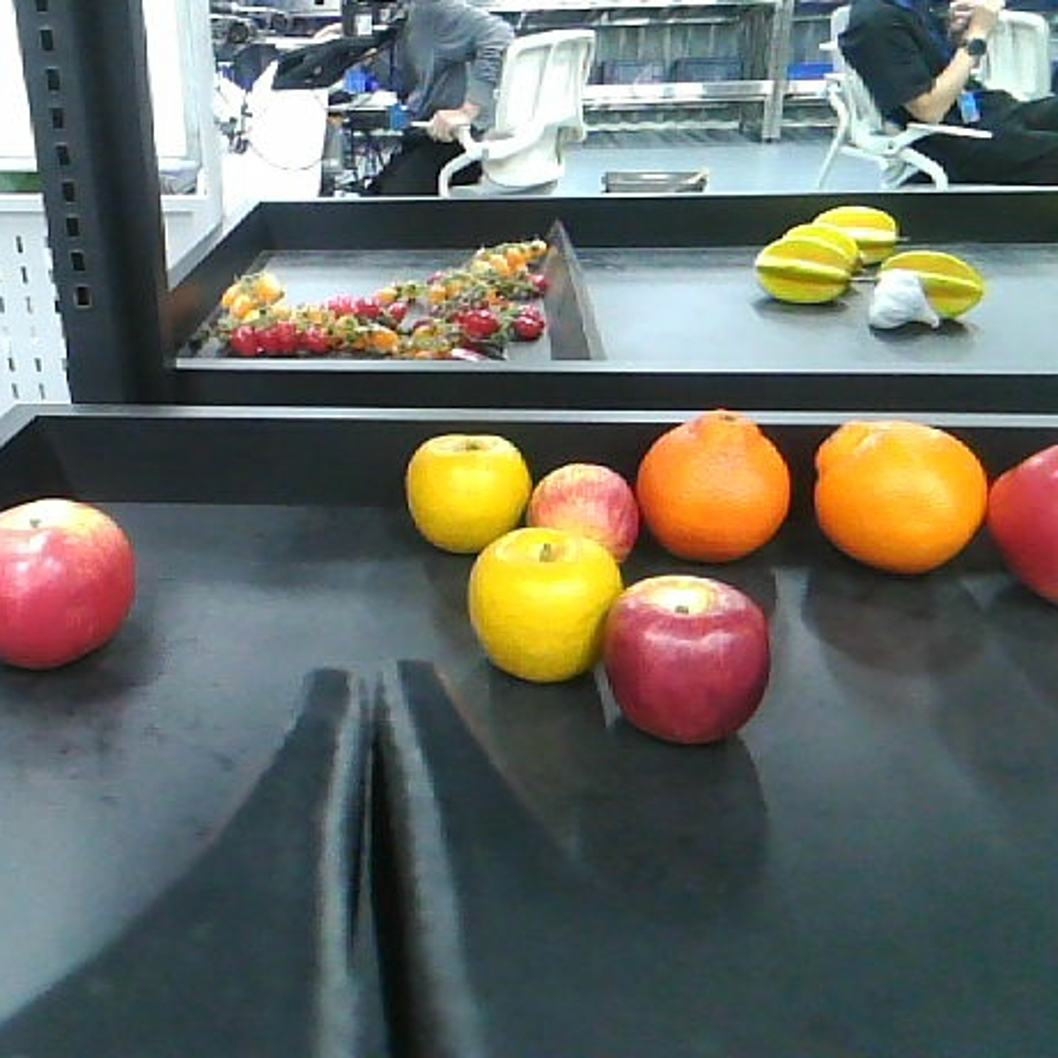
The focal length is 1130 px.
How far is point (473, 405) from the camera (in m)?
0.916
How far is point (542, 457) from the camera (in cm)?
80.2
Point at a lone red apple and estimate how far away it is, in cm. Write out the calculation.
Location: (47, 584)
Opposite edges: (21, 505), (73, 659)
Size in pixels = sqrt((73 - 21)^2 + (659 - 505)^2) = 163 px
Physical size ≈ 9.2 cm
Depth = focal length * physical size / size in pixels = 1130 * 9.2 / 163 = 63.8 cm
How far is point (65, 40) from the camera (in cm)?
76.1
